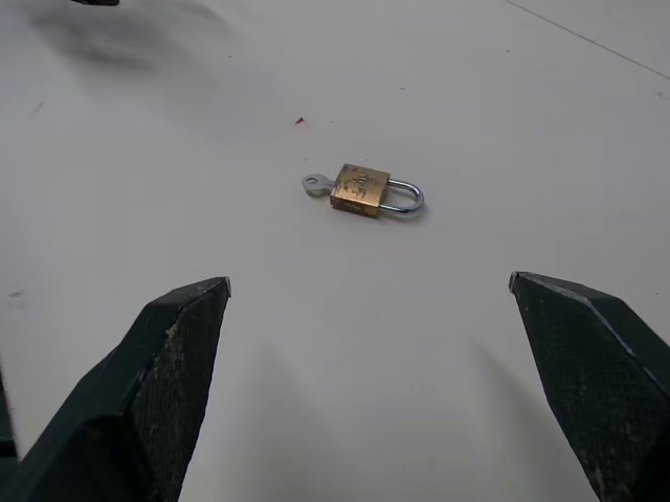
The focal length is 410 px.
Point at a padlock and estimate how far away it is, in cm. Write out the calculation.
Position in the image: (357, 192)
Edges: (305, 177), (422, 204)
Size in pixels = sqrt((422 - 305)^2 + (204 - 177)^2) = 120 px
Real size ≈ 5.9 cm
Depth = focal length * real size / size in pixels = 410 * 5.9 / 120 = 20.2 cm
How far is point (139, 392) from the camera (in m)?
0.058
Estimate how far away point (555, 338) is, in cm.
8.3
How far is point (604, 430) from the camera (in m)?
0.067
